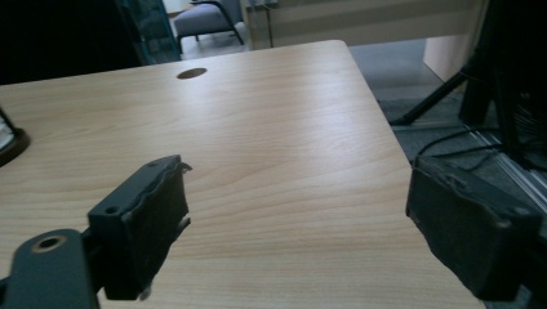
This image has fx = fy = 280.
Who's farther from the camera here, the spot at pixel [150, 57] or the spot at pixel [238, 102]? Return JSON. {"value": "spot at pixel [150, 57]"}
In three-dimensional space, how far apart are the spot at pixel [538, 131] and the spot at pixel [150, 57]? (Unit: m) Return JSON. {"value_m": 1.95}
Would you say the spot at pixel [423, 92] lies more than 4 m from where the camera is? Return JSON. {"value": false}
